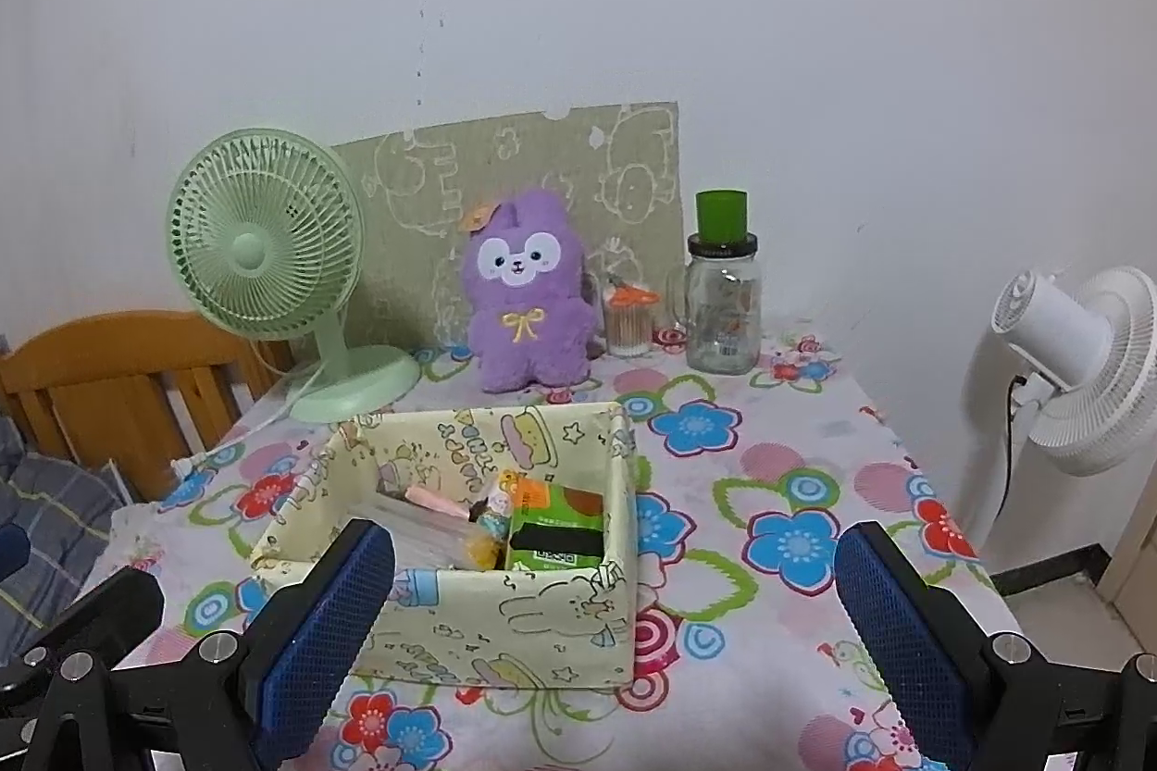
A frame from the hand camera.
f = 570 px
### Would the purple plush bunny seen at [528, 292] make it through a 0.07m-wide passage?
no

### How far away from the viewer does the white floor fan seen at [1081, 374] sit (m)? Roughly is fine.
around 0.53m

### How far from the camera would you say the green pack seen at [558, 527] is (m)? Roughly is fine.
around 0.30m

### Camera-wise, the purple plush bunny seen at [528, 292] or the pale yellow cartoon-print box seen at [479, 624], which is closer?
the pale yellow cartoon-print box

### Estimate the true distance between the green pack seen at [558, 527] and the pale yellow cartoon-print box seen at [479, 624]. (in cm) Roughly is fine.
around 8cm

